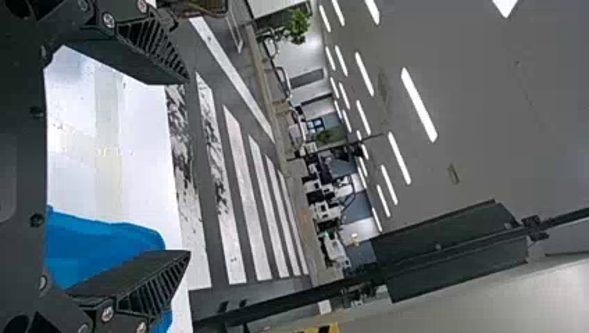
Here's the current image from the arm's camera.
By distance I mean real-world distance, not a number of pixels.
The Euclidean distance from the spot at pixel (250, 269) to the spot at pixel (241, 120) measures 8.0 ft.
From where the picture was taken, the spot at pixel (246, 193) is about 12.3 ft away.
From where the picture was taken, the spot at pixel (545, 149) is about 8.0 ft away.
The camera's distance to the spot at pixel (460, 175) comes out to 13.4 ft.
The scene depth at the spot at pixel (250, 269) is 10.1 ft.
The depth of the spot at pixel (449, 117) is 12.9 ft.
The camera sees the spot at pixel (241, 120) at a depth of 15.4 ft.
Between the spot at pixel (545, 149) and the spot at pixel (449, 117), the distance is 5.2 ft.
